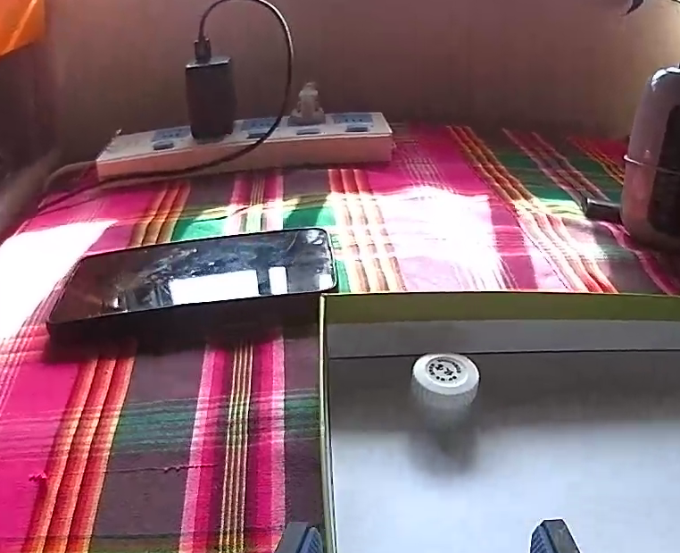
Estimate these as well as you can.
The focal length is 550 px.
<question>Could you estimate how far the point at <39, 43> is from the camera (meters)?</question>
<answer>Approximately 0.521 m.</answer>
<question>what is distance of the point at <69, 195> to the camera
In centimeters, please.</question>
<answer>Roughly 44.3 cm.</answer>
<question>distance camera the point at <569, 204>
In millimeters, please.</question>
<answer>409 mm.</answer>
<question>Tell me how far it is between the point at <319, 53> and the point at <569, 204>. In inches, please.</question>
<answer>Best guess: 12.8 in.</answer>
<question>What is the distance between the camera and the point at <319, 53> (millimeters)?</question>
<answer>Maybe 575 mm.</answer>
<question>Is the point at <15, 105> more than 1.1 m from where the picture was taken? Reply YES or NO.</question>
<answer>NO.</answer>
